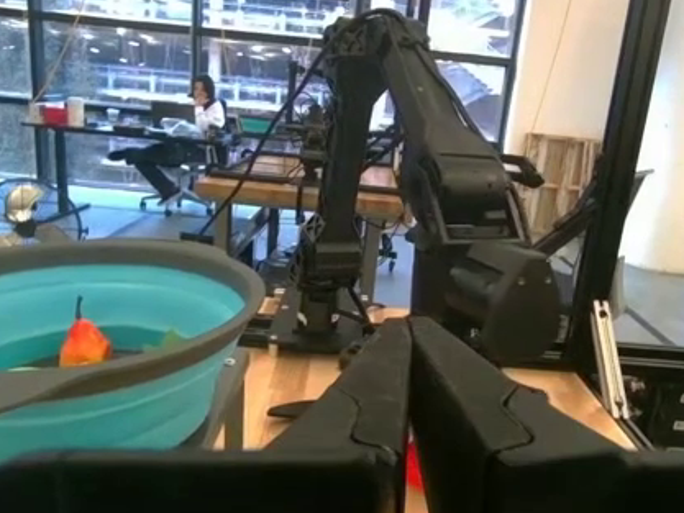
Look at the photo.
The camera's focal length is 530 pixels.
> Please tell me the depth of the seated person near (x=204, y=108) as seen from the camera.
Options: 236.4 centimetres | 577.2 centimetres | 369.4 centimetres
369.4 centimetres
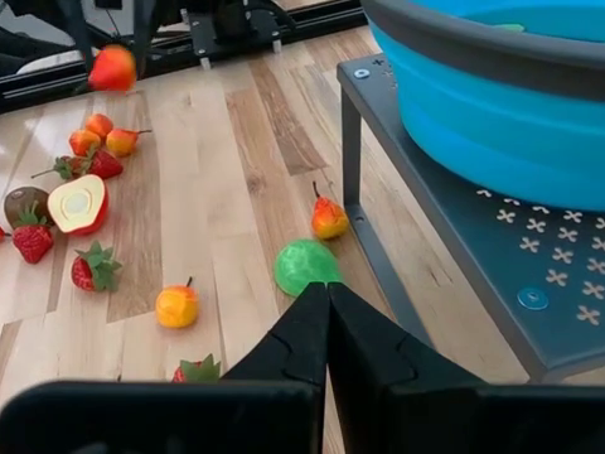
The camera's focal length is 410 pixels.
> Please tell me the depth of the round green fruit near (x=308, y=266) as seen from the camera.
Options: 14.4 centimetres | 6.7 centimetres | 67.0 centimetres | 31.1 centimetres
31.1 centimetres
